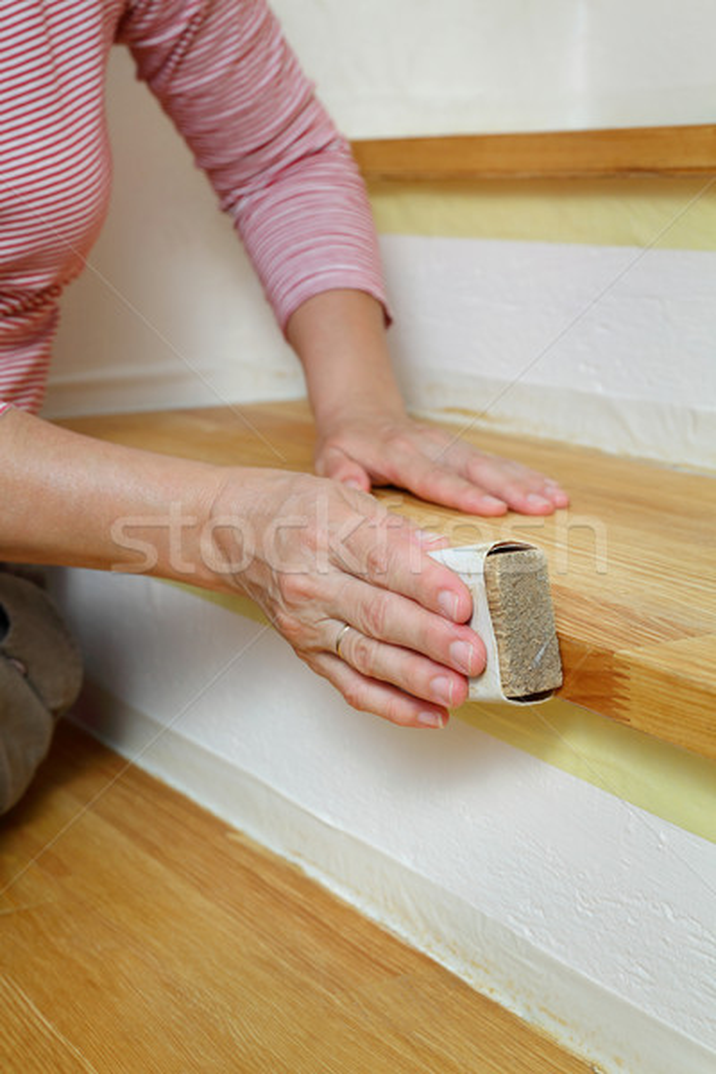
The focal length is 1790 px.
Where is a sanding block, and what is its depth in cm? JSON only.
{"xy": [511, 620], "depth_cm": 69.6}
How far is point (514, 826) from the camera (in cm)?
80.1
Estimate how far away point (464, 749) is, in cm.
83.1
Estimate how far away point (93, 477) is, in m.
0.822
